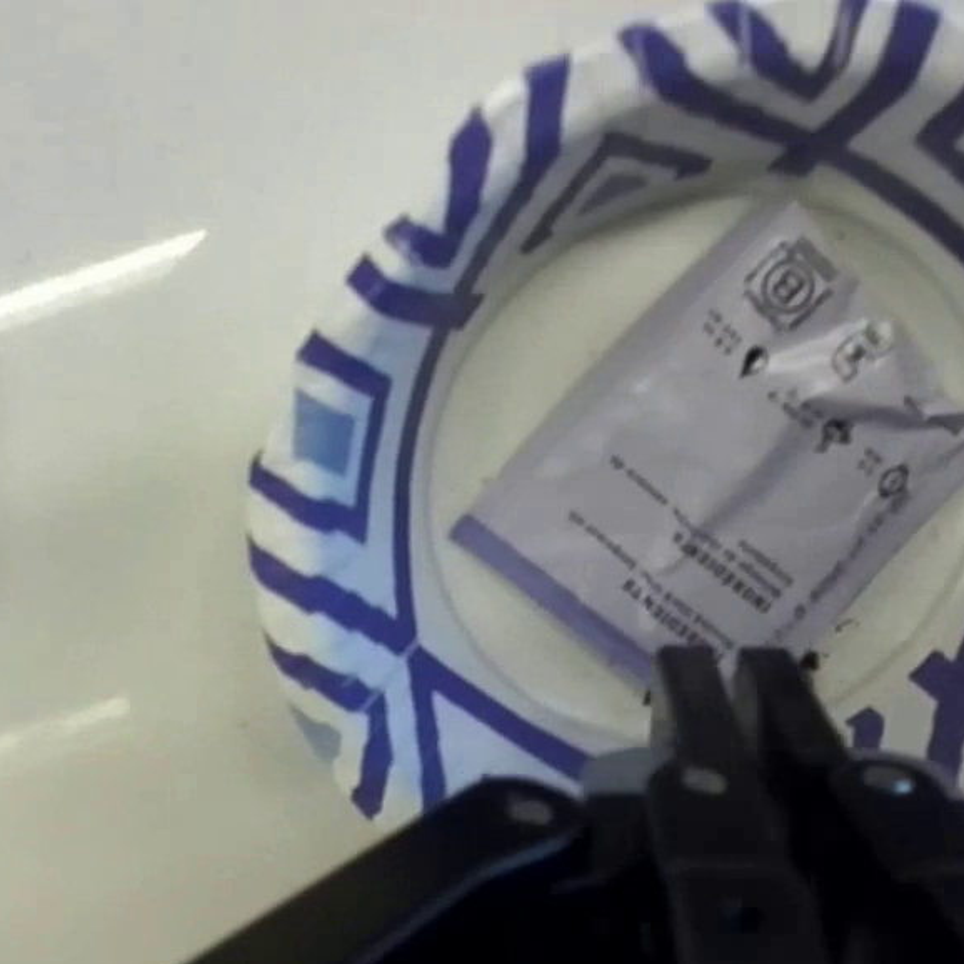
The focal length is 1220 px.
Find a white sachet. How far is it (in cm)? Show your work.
Location: (701, 449)
Endpoints: (583, 641), (884, 315)
Apparent size = √((884 − 583)² + (641 − 315)²) = 444 px
True size ≈ 7.3 cm
Distance = focal length × true size / apparent size = 1220 × 7.3 / 444 = 20.1 cm
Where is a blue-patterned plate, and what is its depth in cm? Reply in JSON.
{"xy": [334, 434], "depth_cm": 17.1}
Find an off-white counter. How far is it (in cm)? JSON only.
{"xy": [75, 517], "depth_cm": 20.7}
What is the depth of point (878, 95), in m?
0.165
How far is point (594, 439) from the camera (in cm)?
20.0
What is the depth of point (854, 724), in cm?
21.8
